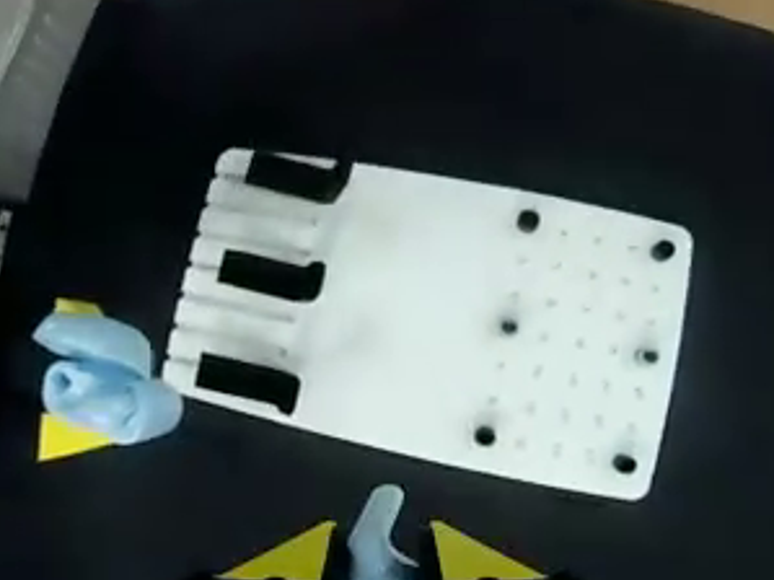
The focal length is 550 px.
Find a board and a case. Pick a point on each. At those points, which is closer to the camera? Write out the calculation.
Board: pixel (467, 312), depth ≈ 29.9 cm
Case: pixel (107, 376), depth ≈ 16.8 cm
Depths: 16.8 < 29.9
Closer to the camera: case
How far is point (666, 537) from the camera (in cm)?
27.7
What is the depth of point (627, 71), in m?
0.305
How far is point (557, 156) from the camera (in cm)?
30.6
